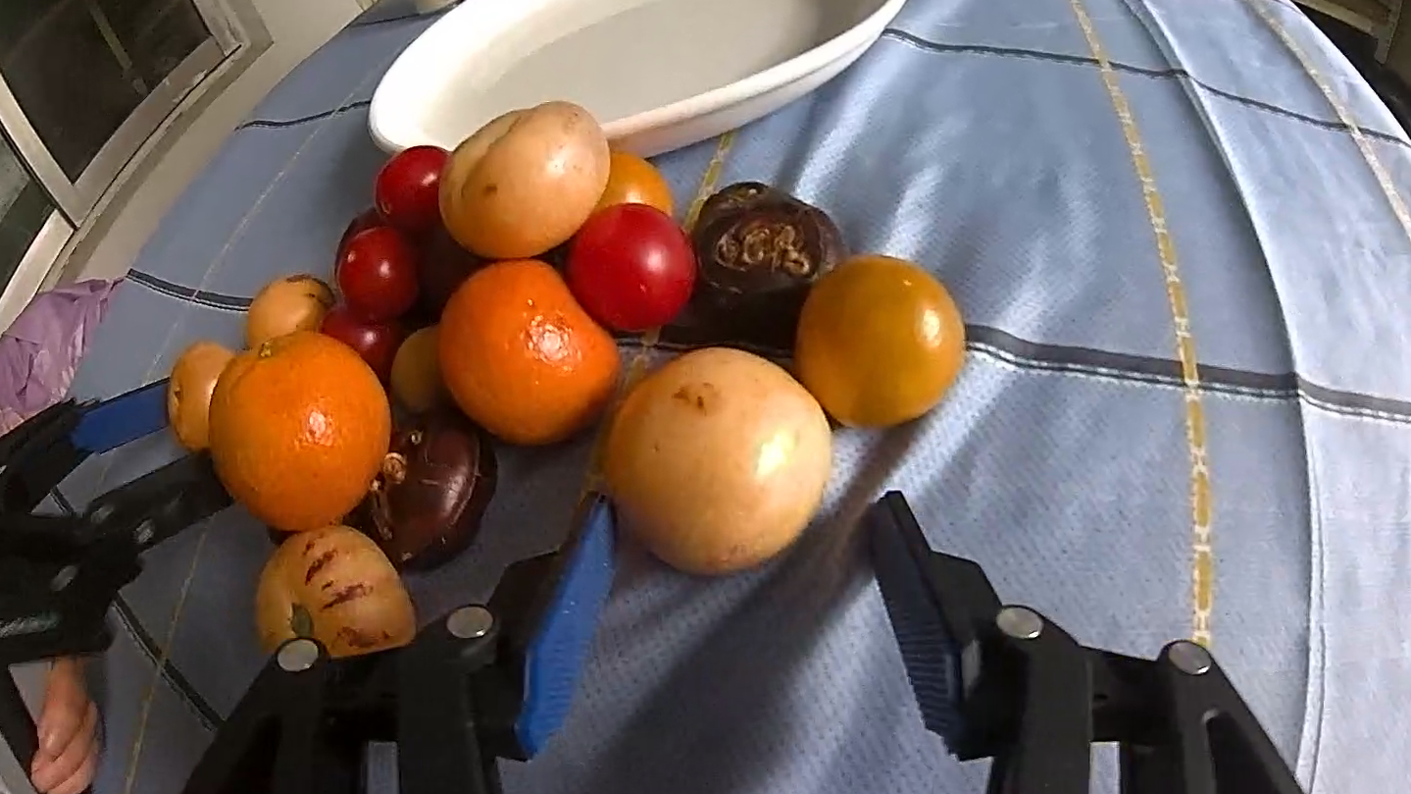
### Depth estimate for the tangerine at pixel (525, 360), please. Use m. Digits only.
0.125

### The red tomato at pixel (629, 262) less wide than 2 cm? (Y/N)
N

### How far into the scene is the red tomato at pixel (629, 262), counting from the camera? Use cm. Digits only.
13.1

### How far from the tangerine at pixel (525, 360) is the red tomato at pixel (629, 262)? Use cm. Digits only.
3.2

